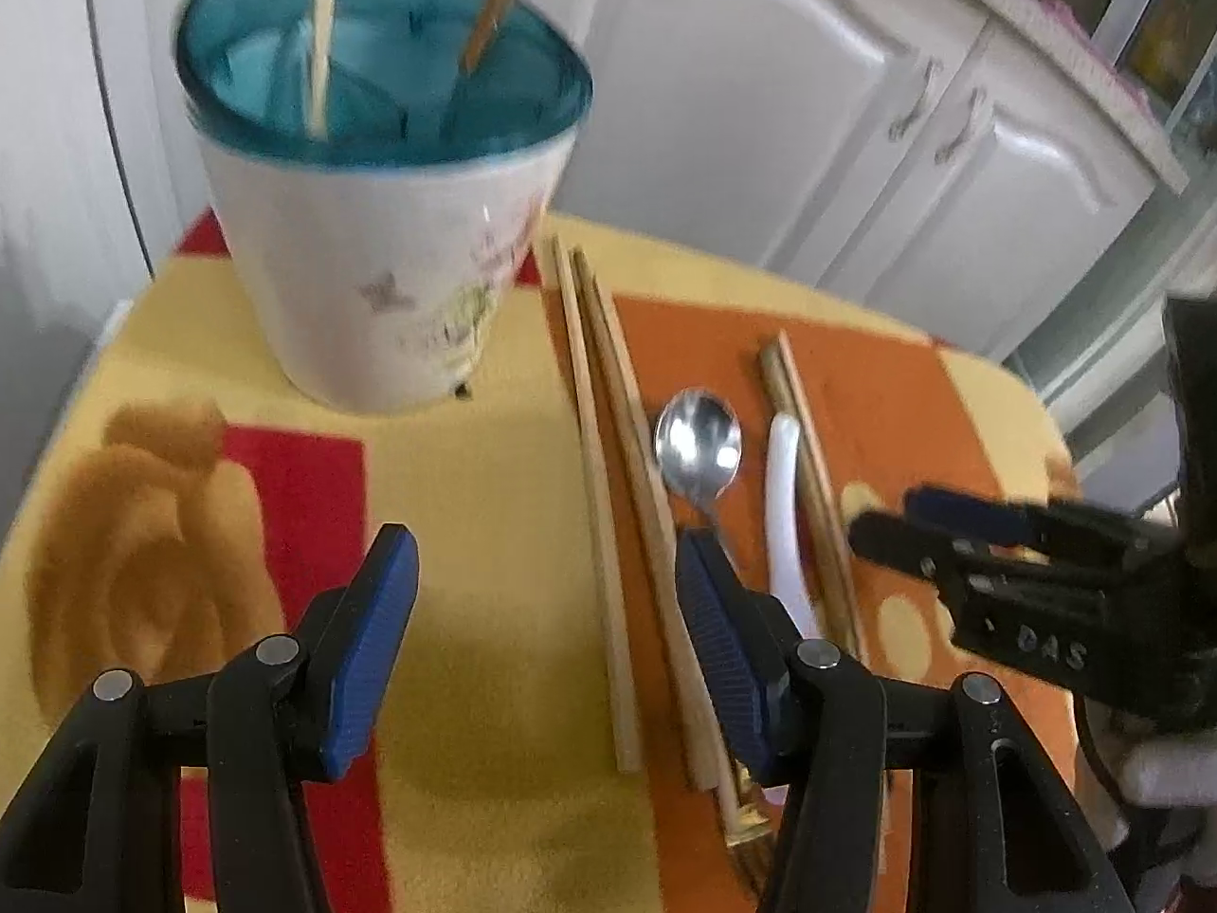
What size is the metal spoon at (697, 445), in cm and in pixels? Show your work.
True size ≈ 4.1 cm
Endpoints: (673, 493), (721, 399)
Size in pixels = √((721 − 673)² + (493 − 399)²) = 106 px
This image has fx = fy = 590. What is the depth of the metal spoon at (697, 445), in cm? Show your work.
Distance = focal length × true size ÷ size in pixels = 590 × 4.1 ÷ 106 = 22.8 cm
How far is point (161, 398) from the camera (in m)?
0.190
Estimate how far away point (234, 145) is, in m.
0.107
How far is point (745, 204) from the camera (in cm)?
59.0
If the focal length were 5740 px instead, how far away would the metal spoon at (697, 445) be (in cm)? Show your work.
Distance = focal length × true size ÷ size in pixels = 5740 × 4.1 ÷ 106 = 222.0 cm
